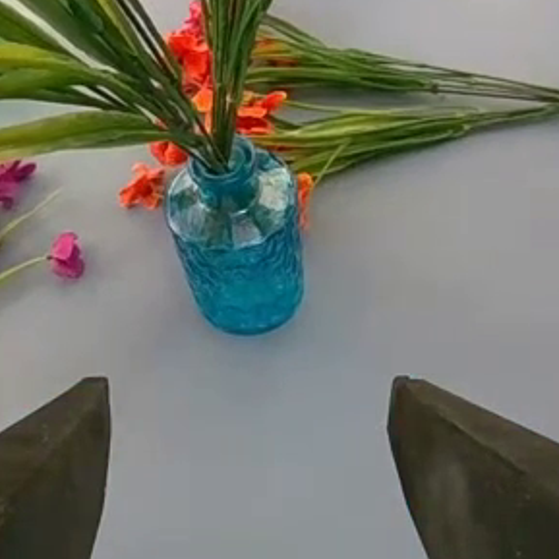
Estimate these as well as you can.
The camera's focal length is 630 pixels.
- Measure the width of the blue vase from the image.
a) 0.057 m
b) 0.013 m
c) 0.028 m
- a) 0.057 m
